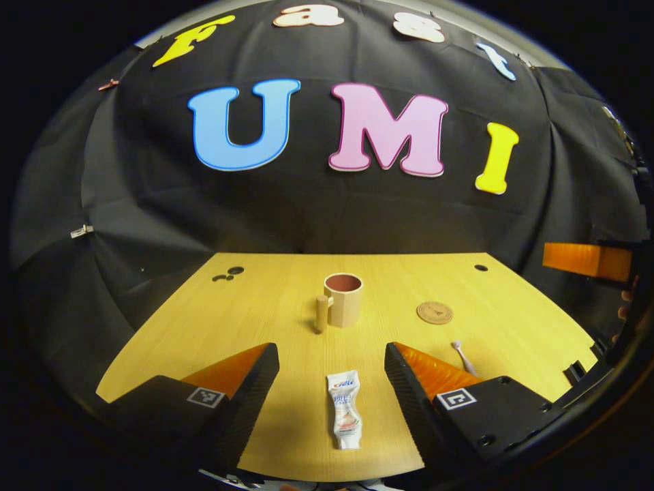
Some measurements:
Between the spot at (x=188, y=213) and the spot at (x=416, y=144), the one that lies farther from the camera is the spot at (x=188, y=213).
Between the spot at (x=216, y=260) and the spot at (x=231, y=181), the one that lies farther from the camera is the spot at (x=216, y=260).
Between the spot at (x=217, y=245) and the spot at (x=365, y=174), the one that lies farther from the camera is the spot at (x=217, y=245).
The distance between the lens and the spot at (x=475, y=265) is sixty-six centimetres.
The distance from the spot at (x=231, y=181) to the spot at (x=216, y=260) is thirty-two centimetres.
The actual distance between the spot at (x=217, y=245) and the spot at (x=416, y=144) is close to seventy-seven centimetres.
